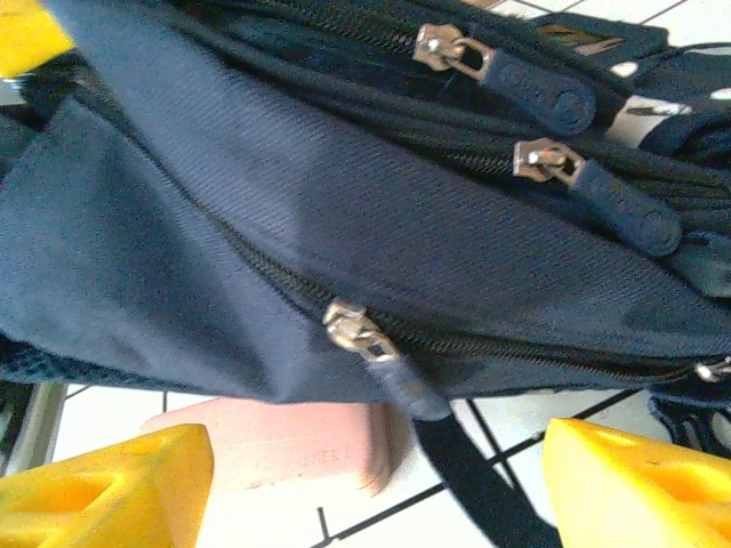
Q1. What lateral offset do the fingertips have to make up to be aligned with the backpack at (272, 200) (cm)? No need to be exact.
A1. left 2 centimetres

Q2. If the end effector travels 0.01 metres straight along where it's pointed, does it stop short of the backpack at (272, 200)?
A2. yes

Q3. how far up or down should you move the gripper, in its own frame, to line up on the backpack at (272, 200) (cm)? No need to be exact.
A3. up 4 centimetres

